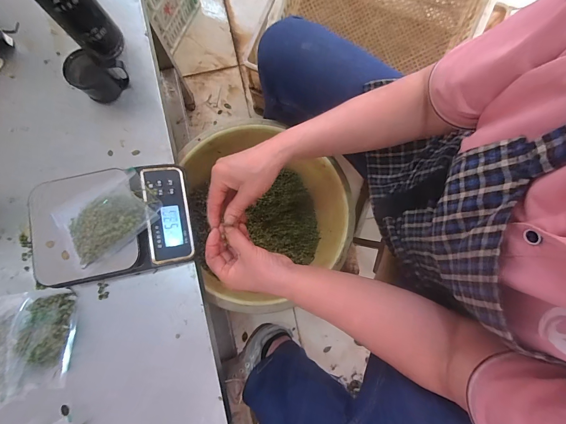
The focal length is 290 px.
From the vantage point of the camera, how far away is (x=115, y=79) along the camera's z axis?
19.04 inches

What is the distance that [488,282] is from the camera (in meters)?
0.213

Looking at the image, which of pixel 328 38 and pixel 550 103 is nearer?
pixel 550 103

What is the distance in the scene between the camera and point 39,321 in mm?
420

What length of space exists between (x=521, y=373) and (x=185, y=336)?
1.307ft

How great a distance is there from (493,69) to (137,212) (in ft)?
1.378

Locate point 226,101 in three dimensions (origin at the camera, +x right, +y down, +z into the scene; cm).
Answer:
(-18.9, -37.2, 98.8)

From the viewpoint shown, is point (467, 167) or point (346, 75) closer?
point (467, 167)

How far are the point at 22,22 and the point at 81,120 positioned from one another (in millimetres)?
230

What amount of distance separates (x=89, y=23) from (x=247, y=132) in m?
0.297

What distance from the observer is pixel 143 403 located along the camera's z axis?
1.396 ft

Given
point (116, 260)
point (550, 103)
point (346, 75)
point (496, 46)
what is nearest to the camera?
point (550, 103)

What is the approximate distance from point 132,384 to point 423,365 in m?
0.399

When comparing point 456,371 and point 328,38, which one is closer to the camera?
point 456,371

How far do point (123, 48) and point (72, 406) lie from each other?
566mm

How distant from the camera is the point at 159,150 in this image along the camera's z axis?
47.7 cm

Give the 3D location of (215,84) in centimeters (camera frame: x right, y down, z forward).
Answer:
(-23.0, -43.6, 100.1)

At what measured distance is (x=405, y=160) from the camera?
0.474m

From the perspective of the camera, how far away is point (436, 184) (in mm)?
378

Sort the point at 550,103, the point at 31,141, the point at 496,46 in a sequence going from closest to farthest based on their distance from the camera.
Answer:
the point at 550,103 → the point at 496,46 → the point at 31,141

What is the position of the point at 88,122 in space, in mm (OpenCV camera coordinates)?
(-326, -149, 491)

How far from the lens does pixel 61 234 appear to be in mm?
409

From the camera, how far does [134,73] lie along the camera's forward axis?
19.47 inches
